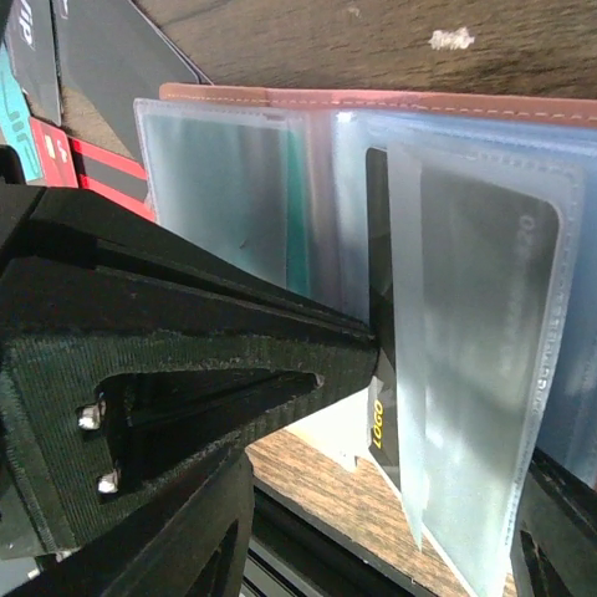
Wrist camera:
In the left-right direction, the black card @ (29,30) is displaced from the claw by 15.8 cm to the left.
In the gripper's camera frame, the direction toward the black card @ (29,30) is up.
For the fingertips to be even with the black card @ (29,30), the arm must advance 17.4 cm.
